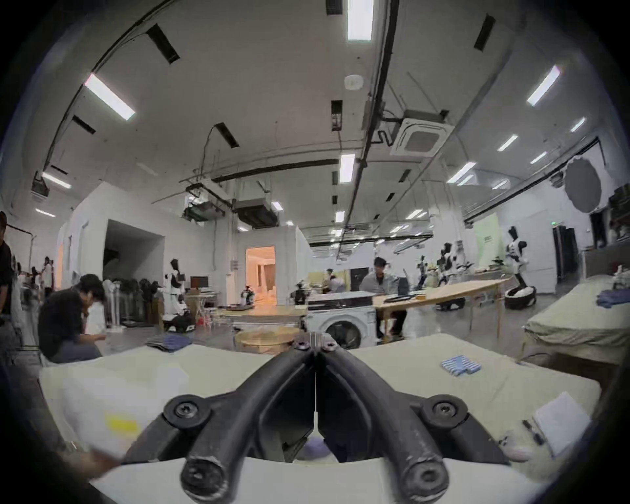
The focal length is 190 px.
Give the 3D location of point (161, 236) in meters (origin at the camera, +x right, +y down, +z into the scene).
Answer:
(-4.326, -0.435, 4.105)

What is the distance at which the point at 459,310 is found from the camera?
3269 mm

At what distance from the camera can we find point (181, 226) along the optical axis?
15.870 feet

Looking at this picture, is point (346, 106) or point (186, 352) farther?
point (346, 106)

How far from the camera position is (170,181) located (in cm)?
599.8

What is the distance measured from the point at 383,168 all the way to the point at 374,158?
0.772m

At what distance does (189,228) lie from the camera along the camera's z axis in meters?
5.195

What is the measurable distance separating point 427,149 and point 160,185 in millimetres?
9566

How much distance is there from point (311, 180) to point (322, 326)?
7.412 meters

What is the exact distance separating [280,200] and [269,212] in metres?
3.546

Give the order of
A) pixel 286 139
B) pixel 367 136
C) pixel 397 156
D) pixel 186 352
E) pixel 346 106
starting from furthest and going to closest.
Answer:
1. pixel 397 156
2. pixel 286 139
3. pixel 346 106
4. pixel 367 136
5. pixel 186 352

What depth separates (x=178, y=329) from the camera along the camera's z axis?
114.64 inches

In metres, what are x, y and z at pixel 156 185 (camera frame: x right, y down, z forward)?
(-6.923, -2.915, 5.891)

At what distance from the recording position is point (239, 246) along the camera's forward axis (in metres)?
6.790

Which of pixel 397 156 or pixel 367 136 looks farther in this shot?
pixel 397 156

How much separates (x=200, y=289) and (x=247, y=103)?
5.434m

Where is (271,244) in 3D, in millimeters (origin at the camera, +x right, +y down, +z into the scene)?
(-1634, -270, 6853)

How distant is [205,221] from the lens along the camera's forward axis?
624.2 centimetres

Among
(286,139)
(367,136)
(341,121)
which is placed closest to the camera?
(367,136)

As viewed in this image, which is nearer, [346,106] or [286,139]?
[346,106]

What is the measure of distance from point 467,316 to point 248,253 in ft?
23.129

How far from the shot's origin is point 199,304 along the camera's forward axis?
4.242 meters

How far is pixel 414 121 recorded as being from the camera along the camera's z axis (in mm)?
2302
